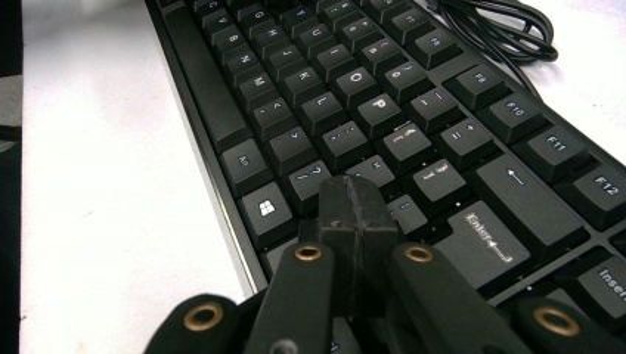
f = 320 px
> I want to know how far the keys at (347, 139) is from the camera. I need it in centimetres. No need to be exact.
13 cm from the camera.
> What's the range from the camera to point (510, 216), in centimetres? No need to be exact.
10 cm.
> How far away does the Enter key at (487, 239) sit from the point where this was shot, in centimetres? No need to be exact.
10 cm from the camera.
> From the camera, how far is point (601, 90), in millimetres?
145 mm, roughly.
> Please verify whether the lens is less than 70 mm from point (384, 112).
No
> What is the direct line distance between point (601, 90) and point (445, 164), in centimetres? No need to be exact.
10 cm or so.
